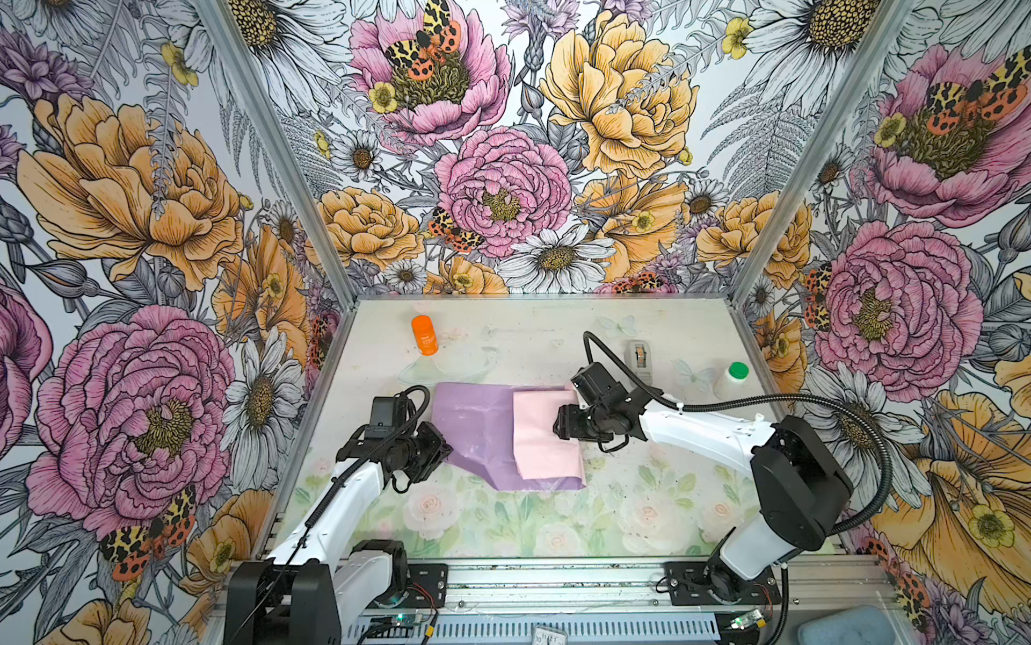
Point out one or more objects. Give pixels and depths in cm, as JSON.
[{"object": "blue-grey cloth pad", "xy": [862, 624], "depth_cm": 68.6}]
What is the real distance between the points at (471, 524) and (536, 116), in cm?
87.6
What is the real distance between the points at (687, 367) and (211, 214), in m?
1.094
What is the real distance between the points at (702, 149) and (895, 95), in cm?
33.7
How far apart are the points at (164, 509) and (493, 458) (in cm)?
56.1
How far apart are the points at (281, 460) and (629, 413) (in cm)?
80.4
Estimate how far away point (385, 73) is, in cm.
83.1
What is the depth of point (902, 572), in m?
0.734
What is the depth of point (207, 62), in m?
0.732
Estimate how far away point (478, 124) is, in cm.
90.7
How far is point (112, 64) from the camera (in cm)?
56.0
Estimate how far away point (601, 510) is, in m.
0.845
